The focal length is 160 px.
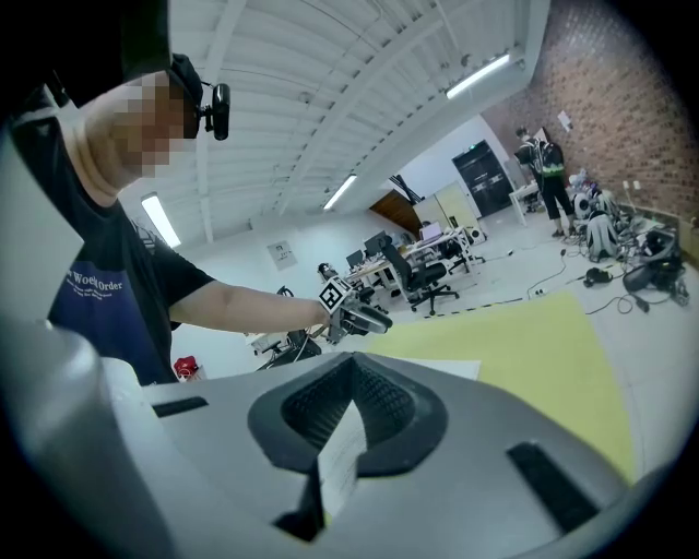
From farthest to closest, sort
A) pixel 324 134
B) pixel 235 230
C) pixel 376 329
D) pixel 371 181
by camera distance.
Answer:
1. pixel 371 181
2. pixel 235 230
3. pixel 324 134
4. pixel 376 329

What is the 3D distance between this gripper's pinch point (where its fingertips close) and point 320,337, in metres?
3.371

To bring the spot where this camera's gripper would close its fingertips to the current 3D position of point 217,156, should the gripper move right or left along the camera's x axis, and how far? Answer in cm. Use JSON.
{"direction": "left", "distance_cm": 163.2}

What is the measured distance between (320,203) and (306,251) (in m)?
1.616

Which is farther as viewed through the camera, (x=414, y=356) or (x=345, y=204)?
(x=345, y=204)

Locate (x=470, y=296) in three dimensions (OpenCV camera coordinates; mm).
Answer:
(1451, 266, 1758)

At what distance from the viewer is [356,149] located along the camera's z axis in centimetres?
276.4

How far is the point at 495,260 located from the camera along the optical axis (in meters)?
2.133

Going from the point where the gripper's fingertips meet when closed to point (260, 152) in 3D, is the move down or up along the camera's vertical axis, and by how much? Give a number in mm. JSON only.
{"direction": "up", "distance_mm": 1734}

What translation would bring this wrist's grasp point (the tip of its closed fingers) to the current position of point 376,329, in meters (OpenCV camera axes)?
(0.066, 0.076, 0.272)

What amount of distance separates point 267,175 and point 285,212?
4.939 ft

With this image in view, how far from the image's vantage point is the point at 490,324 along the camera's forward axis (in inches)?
12.58

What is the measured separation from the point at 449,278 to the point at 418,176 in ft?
19.887

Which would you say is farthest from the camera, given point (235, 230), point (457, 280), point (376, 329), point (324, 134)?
point (235, 230)

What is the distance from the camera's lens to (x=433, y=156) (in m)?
6.061

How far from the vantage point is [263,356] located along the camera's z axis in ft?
9.147

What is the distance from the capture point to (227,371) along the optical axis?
2318 mm

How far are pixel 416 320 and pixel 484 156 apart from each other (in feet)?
26.578

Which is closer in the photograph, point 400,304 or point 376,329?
point 376,329

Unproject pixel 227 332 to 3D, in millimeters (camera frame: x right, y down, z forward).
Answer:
(-2260, 1059, 2522)

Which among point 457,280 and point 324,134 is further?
point 457,280

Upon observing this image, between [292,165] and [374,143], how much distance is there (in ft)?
5.605

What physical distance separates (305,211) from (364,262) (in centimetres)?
212.2

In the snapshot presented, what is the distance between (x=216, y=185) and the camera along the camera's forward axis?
1.842 meters

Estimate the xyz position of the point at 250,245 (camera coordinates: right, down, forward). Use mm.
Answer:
(-2132, -627, 3161)

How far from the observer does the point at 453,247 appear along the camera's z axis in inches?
100.54

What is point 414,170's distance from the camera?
6430 millimetres
